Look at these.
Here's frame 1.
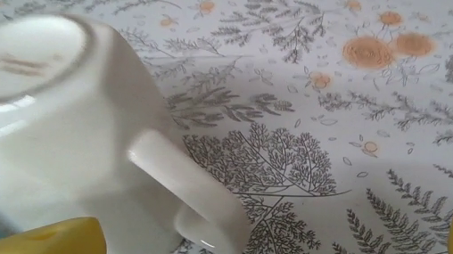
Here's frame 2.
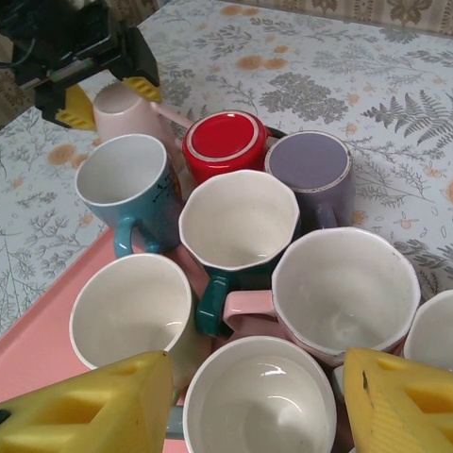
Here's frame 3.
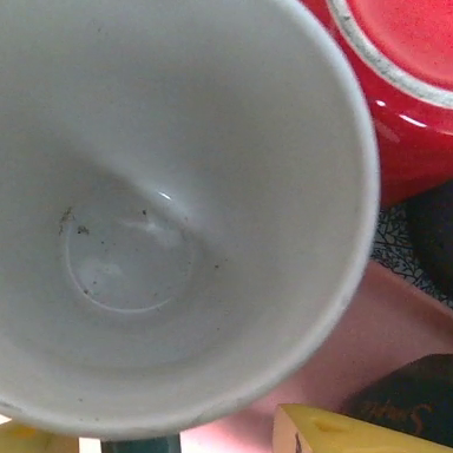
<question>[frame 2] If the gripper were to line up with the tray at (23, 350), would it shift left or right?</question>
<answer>Left.</answer>
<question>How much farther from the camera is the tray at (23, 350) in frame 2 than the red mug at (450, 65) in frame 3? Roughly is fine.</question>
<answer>24 cm.</answer>
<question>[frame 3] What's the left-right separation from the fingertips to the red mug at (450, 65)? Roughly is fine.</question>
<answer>Right by 6 cm.</answer>
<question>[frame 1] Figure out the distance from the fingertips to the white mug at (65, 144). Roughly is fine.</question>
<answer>7 cm.</answer>
